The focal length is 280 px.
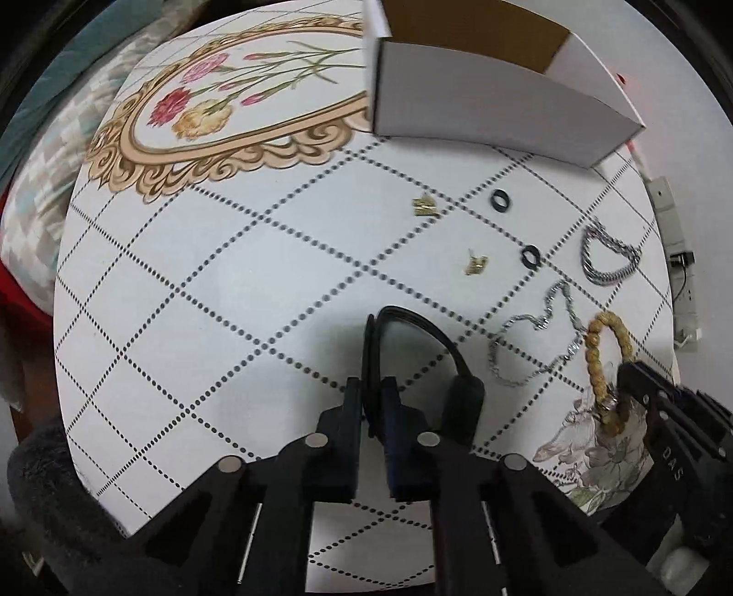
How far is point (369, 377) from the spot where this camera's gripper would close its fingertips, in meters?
0.009

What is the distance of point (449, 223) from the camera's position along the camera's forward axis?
0.155 metres

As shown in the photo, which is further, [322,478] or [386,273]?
[386,273]

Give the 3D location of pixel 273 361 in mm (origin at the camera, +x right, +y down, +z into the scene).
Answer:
(-48, 25, 137)

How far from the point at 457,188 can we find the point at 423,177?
23 mm

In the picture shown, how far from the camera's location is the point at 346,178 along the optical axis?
15.4 centimetres

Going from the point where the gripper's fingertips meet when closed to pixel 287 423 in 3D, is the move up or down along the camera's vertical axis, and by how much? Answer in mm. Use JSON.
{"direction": "down", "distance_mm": 22}

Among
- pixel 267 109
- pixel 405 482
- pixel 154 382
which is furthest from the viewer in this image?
pixel 267 109

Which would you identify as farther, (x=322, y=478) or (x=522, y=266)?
(x=522, y=266)

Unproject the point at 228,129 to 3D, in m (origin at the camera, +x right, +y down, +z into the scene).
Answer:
(-0.102, -0.133, 0.154)

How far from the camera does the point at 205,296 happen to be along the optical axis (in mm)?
138

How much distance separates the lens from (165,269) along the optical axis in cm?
13.8

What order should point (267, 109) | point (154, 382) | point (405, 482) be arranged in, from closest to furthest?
point (405, 482) → point (154, 382) → point (267, 109)

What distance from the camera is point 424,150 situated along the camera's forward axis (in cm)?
16.1

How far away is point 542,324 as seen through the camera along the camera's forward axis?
0.499 feet

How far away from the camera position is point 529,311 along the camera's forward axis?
0.500ft

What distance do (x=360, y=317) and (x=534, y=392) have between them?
11.7 centimetres

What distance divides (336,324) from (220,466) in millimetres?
91

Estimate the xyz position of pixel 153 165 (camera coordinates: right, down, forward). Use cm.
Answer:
(-16.5, -11.2, 14.6)

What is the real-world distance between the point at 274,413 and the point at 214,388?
3.6 centimetres

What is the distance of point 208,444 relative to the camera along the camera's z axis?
0.127 metres

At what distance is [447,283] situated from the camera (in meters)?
0.150

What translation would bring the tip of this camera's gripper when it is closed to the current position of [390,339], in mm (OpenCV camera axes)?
(11, -21, 13)

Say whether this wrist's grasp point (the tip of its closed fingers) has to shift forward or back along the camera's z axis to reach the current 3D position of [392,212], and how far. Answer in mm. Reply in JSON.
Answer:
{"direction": "forward", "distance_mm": 22}

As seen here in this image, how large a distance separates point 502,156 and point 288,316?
184mm

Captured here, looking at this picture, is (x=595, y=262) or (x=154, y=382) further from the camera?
(x=595, y=262)

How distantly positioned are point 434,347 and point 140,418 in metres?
0.185
